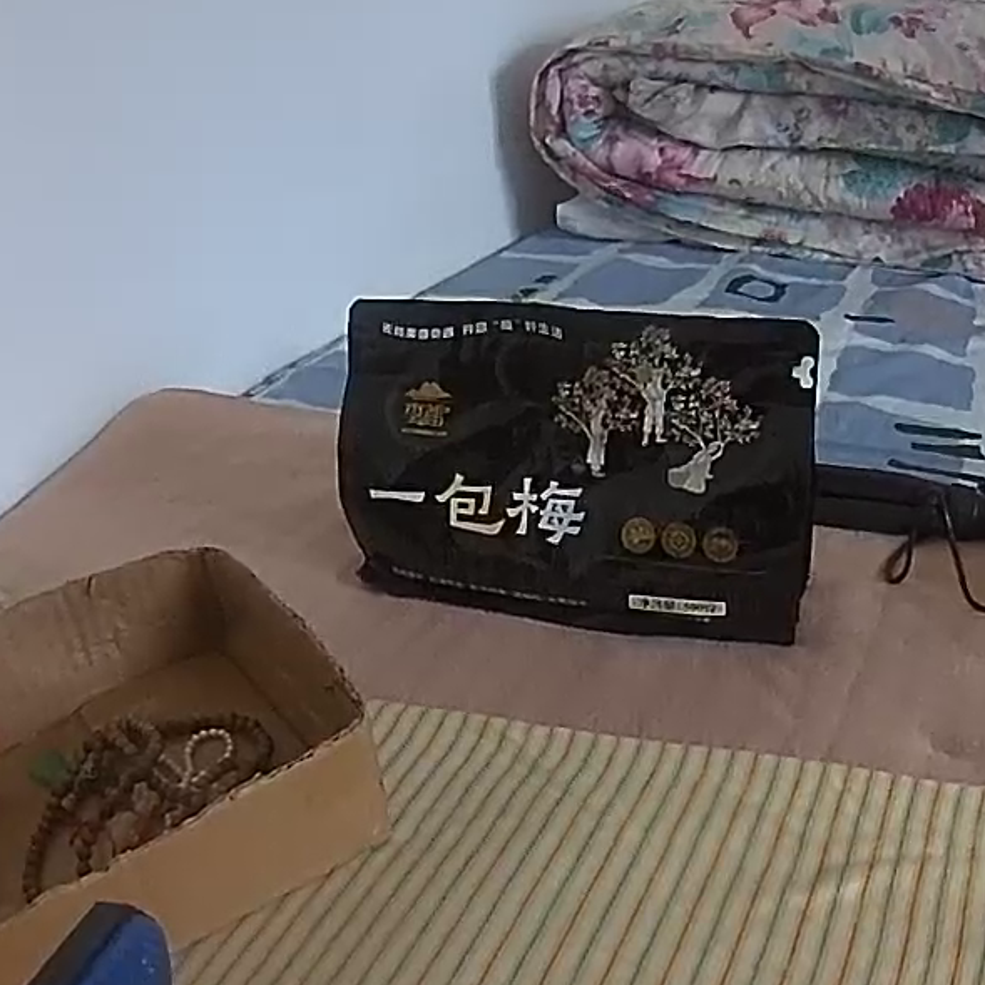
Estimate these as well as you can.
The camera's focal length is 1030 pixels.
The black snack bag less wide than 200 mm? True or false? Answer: true
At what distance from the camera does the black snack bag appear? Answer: That's 486 mm.
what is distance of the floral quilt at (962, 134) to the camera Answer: The depth is 988 mm.
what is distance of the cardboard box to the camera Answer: Roughly 460 mm from the viewpoint.
